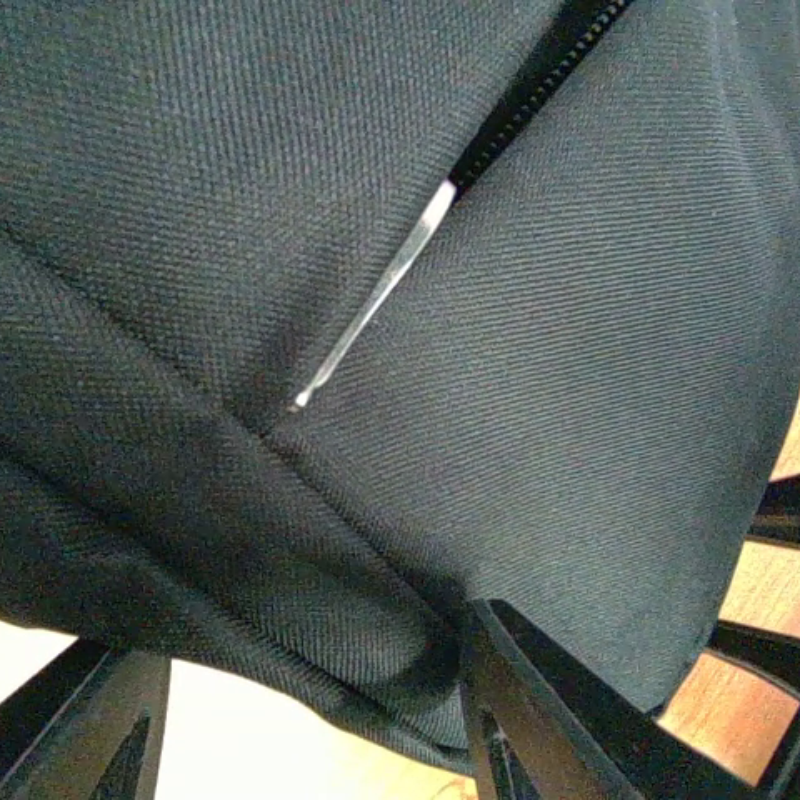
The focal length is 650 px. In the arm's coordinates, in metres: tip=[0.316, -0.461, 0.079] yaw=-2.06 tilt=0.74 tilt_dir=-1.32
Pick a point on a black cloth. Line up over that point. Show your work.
Black cloth: at (90, 229)
Spot straight below the gripper: (316, 638)
Offset right in the picture ≈ -0.036 m
Offset up in the picture ≈ 0.052 m
Picture right, in the arm's axes = (cos(yaw), sin(yaw)) = (cos(-2.06), sin(-2.06)) = (-0.470, -0.883)
Picture up, in the arm's axes = (-sin(yaw), cos(yaw)) = (0.883, -0.470)
Move = offset right · picture right + offset up · picture up = -0.036 · (-0.470, -0.883) + 0.052 · (0.883, -0.470) = (0.063, 0.007) m
Goal = tip + move = (0.316, -0.461) + (0.063, 0.007) = (0.379, -0.454) m
Distance to move = √(0.063² + 0.007²) = 0.063 m
Lined up before the move (within 0.02 m)? 0.063 ≥ 0.02, so no
